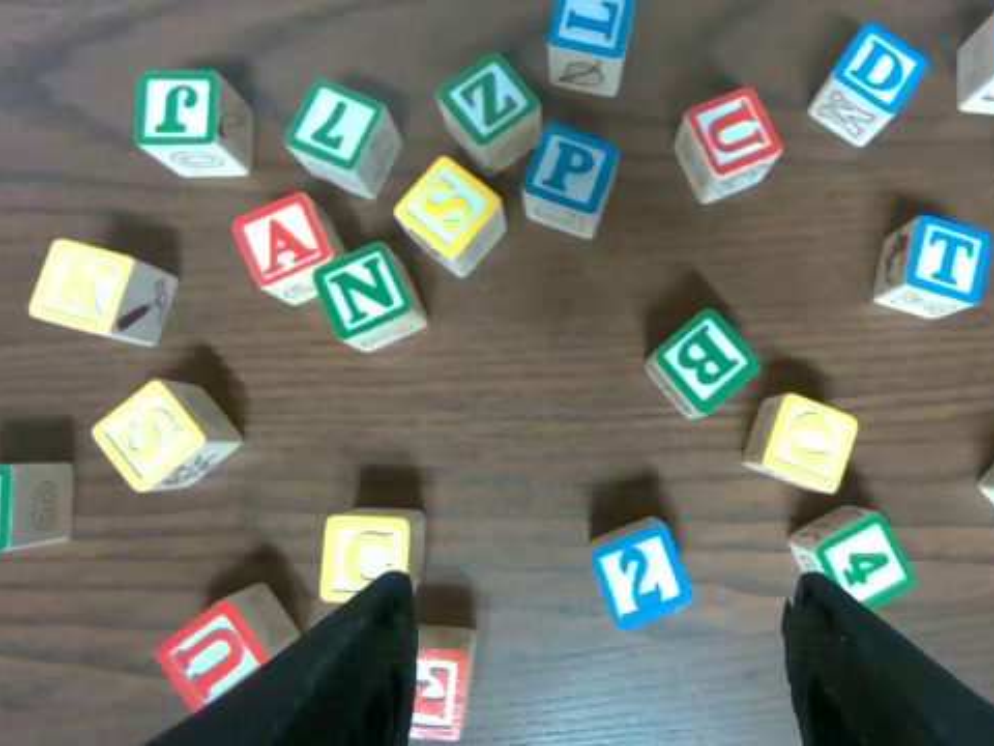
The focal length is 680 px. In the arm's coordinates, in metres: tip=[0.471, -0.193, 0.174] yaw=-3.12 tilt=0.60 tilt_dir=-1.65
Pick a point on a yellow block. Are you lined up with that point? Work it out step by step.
Yellow block: at (448, 206)
Spot straight below the gripper: (561, 522)
Gap right in the picture ≈ -0.045 m
Gap up in the picture ≈ 0.118 m
Picture right, in the arm's axes = (cos(yaw), sin(yaw)) = (cos(-3.12), sin(-3.12)) = (-1.000, -0.022)
Picture up, in the arm's axes = (-sin(yaw), cos(yaw)) = (0.022, -1.000)
Move = gap right × picture right + gap up × picture up = -0.045 × (-1.000, -0.022) + 0.118 × (0.022, -1.000) = (0.048, -0.117) m
New position = tip + move = (0.471, -0.193) + (0.048, -0.117) = (0.519, -0.310) m
Length of the move = √(0.048² + (-0.117)²) = 0.126 m
Lined up (within 0.02 m)? 0.126 ≥ 0.02, so no
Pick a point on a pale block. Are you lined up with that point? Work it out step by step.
Pale block: at (102, 293)
Spot straight below the gripper: (561, 522)
Gap right in the picture ≈ -0.169 m
Gap up in the picture ≈ 0.082 m
Picture right, in the arm's axes = (cos(yaw), sin(yaw)) = (cos(-3.12), sin(-3.12)) = (-1.000, -0.022)
Picture up, in the arm's axes = (-sin(yaw), cos(yaw)) = (0.022, -1.000)
Move = gap right × picture right + gap up × picture up = -0.169 × (-1.000, -0.022) + 0.082 × (0.022, -1.000) = (0.171, -0.078) m
New position = tip + move = (0.471, -0.193) + (0.171, -0.078) = (0.642, -0.271) m
Length of the move = √(0.171² + (-0.078)²) = 0.188 m
Lined up (within 0.02 m)? 0.188 ≥ 0.02, so no
